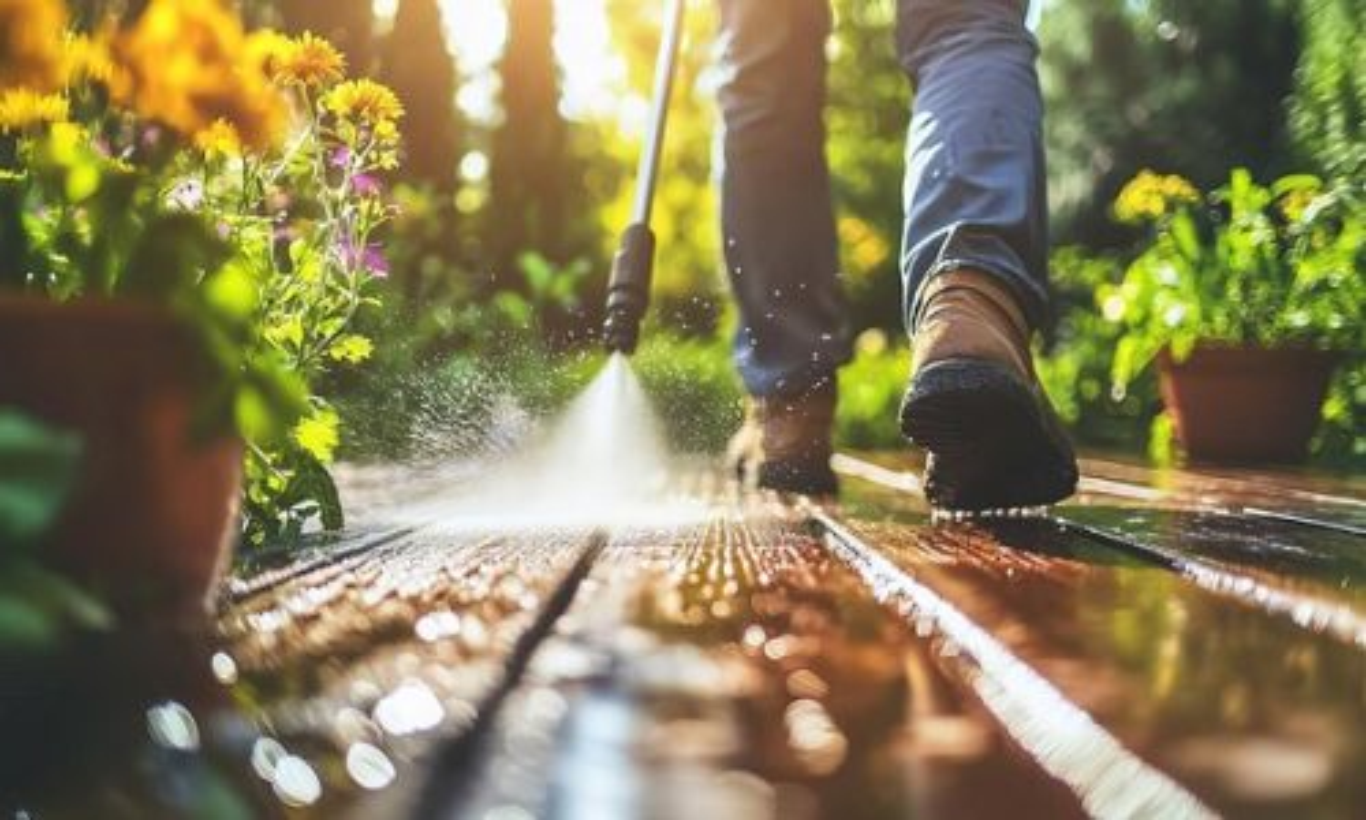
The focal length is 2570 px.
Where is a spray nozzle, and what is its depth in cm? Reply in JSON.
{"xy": [629, 288], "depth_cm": 247.0}
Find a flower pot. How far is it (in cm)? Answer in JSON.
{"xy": [1247, 400], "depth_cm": 312.7}
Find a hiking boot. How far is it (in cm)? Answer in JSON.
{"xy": [982, 403], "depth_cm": 193.9}
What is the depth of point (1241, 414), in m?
3.122
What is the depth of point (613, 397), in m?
2.547
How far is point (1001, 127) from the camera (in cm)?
207.6
